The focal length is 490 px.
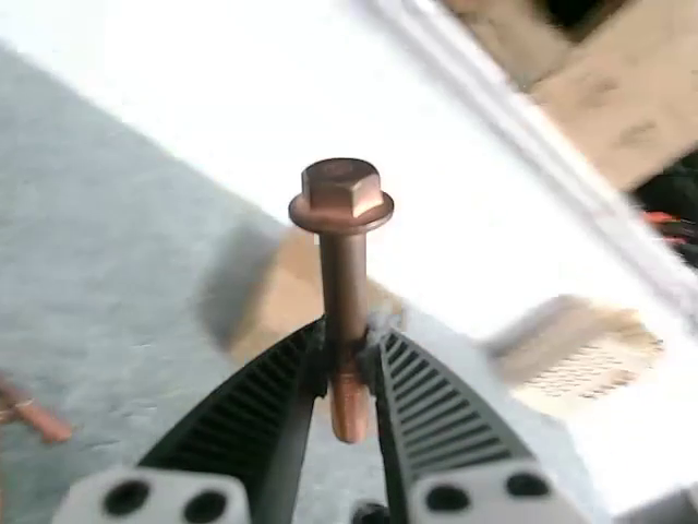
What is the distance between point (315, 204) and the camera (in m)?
0.105

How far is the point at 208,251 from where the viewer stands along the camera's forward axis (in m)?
0.460

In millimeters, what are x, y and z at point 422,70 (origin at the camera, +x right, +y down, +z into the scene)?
(72, -187, 485)

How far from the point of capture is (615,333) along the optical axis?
2.237 feet

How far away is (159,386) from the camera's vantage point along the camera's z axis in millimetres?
335

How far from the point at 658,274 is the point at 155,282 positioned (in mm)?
603

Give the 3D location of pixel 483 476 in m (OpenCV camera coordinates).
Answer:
(0.021, 0.033, 0.076)

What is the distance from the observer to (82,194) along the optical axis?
0.398 meters

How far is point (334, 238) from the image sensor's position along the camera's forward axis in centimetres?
10.6

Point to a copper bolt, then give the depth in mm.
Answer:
(344, 274), 111 mm

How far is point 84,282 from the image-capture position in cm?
34.8

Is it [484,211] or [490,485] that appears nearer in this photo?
[490,485]

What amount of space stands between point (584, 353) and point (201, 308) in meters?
0.513

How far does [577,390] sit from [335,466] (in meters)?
0.463

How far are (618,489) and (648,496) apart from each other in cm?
9.5

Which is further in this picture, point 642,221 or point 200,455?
point 642,221

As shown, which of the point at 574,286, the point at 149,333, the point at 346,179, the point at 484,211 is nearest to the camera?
the point at 346,179

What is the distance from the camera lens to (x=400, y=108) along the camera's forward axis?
19.97 inches
